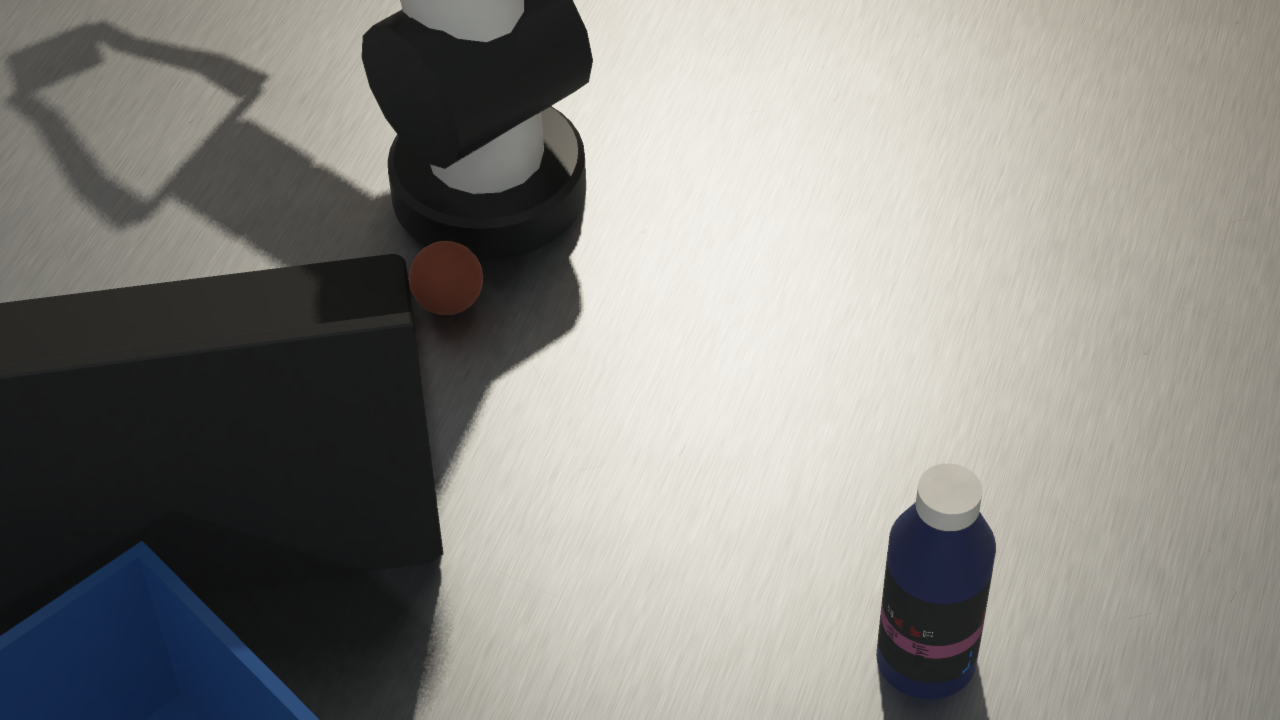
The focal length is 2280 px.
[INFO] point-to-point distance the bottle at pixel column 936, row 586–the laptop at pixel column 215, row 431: 0.35 m
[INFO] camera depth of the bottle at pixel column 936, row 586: 1.08 m
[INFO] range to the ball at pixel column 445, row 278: 1.29 m
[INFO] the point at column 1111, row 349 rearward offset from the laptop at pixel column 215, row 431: 0.22 m
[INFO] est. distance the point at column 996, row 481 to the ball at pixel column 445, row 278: 0.33 m
